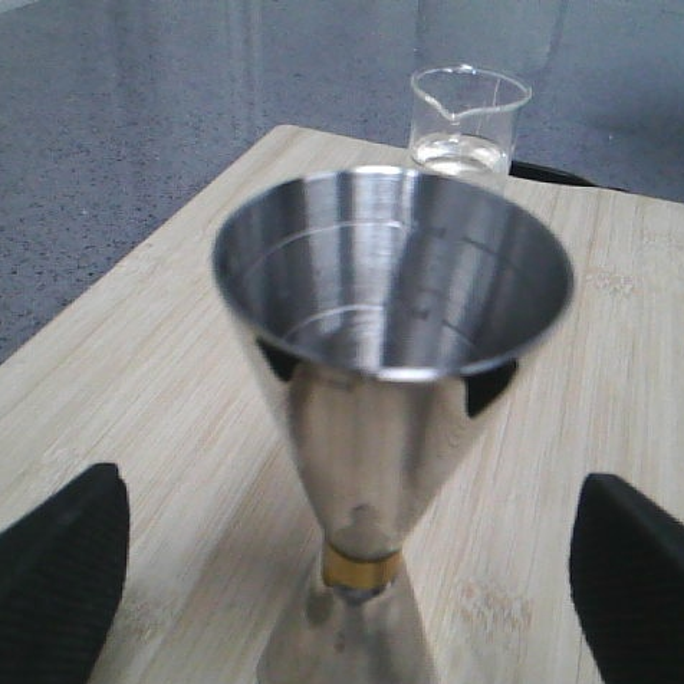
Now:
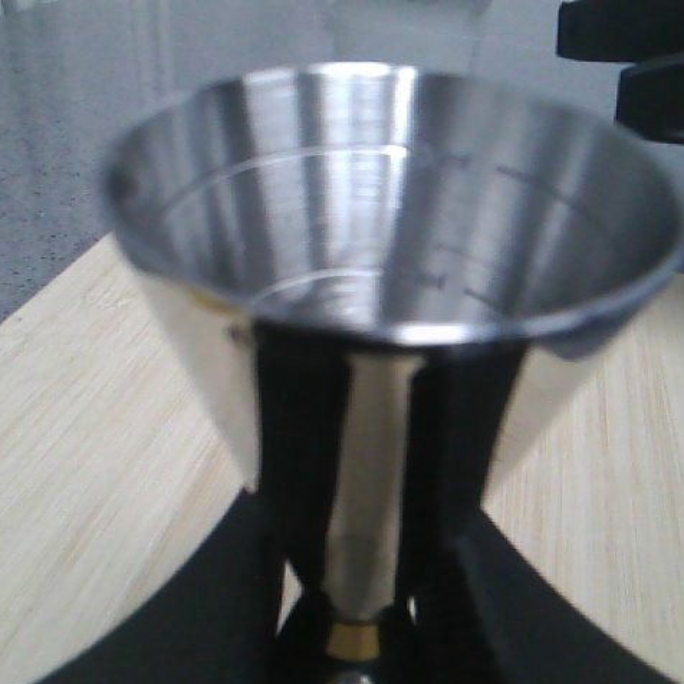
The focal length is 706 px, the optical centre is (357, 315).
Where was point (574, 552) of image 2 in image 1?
[660, 463]
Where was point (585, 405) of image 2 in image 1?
[674, 339]
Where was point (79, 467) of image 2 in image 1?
[211, 369]
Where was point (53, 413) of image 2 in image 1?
[186, 324]
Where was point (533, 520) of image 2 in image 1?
[621, 435]
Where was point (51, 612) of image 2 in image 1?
[196, 480]
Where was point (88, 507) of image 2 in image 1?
[221, 401]
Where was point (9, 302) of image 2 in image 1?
[135, 234]
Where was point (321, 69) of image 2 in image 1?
moved
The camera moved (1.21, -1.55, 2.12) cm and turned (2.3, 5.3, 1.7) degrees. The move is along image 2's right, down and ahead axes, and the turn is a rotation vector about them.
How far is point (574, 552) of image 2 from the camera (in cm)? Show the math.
Same point in image 1: (660, 463)
Lens distortion: small
With the camera's turn undone = (660, 463) rotated by (-2.3, -5.3, -1.7) degrees = (592, 479)
Shift in y = 479 - 552 = -73 px
Pixels from centre = 479 - 315 = 164 px
Depth = (focal length · move down - pixels from centre · move ahead) / shift = (706 · (-1.55) - 164 · 2.12) / (-73) = (-1094.3 - 347.68) / (-73) = -1441.98 / (-73) = 19.8 cm
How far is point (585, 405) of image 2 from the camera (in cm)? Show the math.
Same point in image 1: (674, 339)
Lens distortion: small
With the camera's turn undone = (674, 339) rotated by (-2.3, -5.3, -1.7) degrees = (600, 358)
Shift in y = 358 - 405 = -47 px
Pixels from centre = 358 - 315 = 43 px
Depth = (focal length · move down - pixels from centre · move ahead) / shift = (706 · (-1.55) - 43 · 2.12) / (-47) = (-1094.3 - 91.16) / (-47) = -1185.46 / (-47) = 25.2 cm
